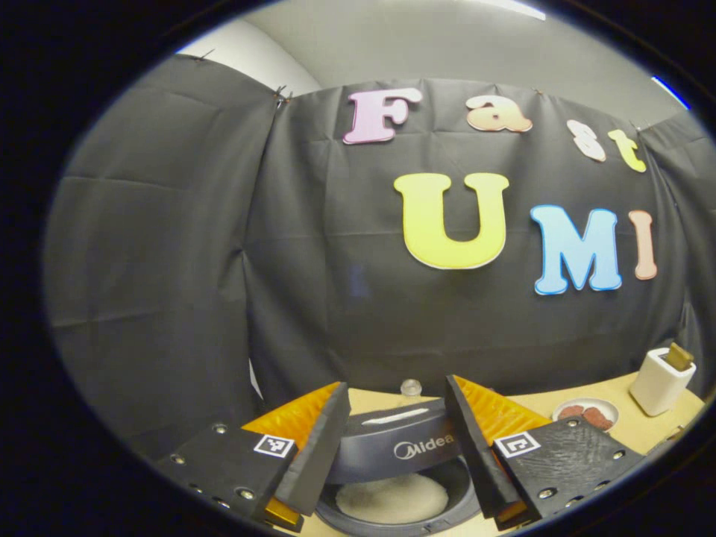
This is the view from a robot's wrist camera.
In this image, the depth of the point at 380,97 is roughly 82.9 centimetres.
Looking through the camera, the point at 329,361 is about 80.4 centimetres away.
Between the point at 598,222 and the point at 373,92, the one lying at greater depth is the point at 373,92.
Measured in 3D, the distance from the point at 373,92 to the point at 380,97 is 6.8 centimetres.
